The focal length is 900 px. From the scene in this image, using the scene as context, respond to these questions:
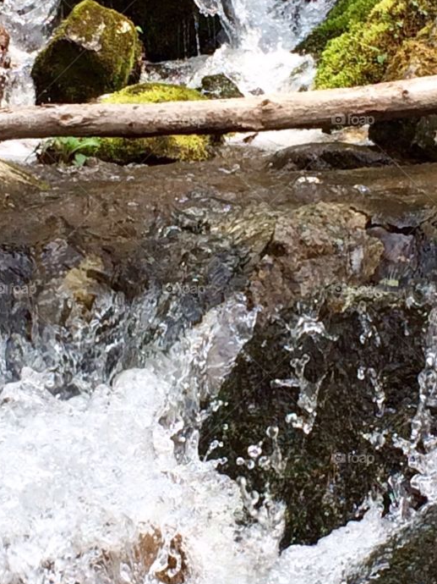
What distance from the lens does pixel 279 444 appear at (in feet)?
13.5

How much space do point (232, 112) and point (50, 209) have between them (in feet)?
4.55

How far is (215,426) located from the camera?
436cm

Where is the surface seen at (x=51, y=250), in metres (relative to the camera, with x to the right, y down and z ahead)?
(-0.94, -0.24, 5.01)

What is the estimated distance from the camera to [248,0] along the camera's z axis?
1065cm

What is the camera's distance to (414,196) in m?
5.79

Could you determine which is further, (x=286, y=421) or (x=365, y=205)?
(x=365, y=205)

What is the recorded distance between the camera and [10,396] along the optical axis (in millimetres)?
4622

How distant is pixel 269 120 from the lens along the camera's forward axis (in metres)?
5.00

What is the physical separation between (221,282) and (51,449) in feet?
4.36

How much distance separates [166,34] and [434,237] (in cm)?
571

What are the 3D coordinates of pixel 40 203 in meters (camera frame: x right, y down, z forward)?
(-1.16, -0.58, 5.79)

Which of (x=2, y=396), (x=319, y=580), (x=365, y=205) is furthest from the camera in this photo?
(x=365, y=205)

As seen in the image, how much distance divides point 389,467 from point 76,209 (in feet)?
8.67

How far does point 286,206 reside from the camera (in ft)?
19.0

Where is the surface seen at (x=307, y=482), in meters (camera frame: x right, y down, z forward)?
(0.38, 0.82, 3.99)

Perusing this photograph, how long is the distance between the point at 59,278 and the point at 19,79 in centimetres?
472

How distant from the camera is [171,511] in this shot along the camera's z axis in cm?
409

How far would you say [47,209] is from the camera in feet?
18.4

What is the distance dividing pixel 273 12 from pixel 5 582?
332 inches

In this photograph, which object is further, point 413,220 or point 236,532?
point 413,220

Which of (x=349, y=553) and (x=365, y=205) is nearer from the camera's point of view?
(x=349, y=553)

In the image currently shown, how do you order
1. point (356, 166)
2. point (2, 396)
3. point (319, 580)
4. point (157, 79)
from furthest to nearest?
point (157, 79)
point (356, 166)
point (2, 396)
point (319, 580)
